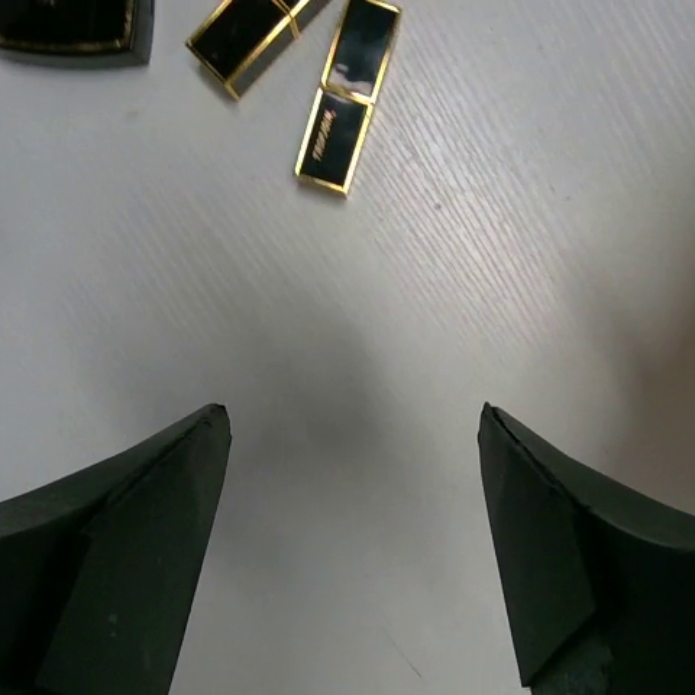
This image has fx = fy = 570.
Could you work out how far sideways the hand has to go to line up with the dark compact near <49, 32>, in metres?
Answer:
left: 0.123
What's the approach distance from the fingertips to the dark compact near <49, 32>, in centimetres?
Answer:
15.5
